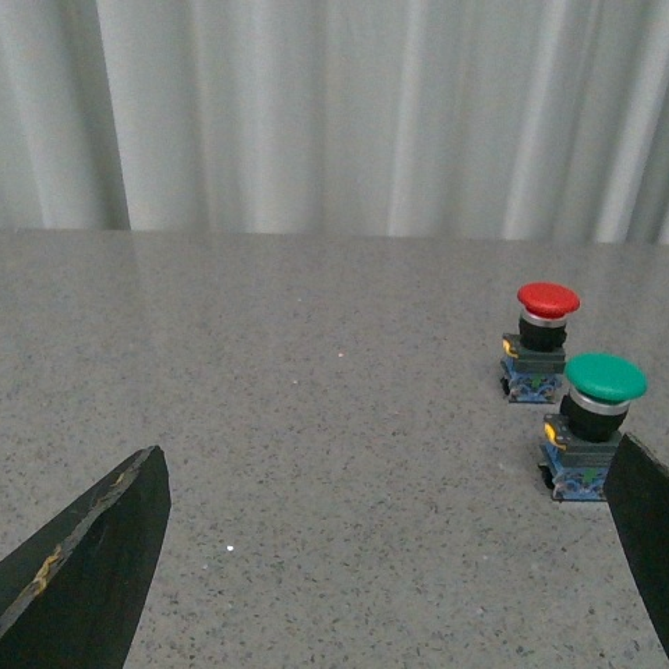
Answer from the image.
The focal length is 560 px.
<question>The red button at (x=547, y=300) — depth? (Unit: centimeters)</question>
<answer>34.7 centimeters</answer>
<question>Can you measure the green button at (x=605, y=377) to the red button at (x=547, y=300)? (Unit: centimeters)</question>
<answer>8.5 centimeters</answer>
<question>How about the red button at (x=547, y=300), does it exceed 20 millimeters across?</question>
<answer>Yes</answer>
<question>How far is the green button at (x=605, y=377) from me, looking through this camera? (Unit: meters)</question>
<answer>0.274 meters</answer>
